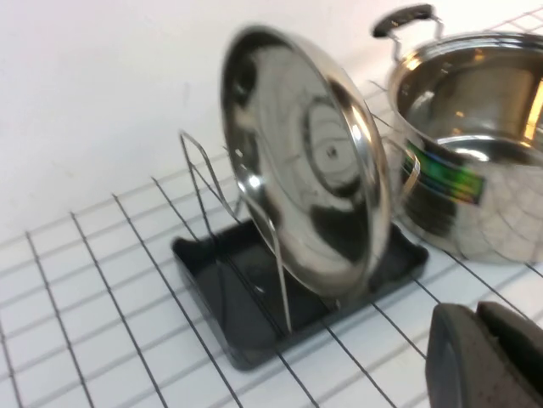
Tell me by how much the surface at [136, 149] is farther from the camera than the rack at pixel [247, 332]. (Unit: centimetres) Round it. 17 cm
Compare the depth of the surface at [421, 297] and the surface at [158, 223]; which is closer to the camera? the surface at [421, 297]
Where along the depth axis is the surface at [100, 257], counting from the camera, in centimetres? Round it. 52 cm
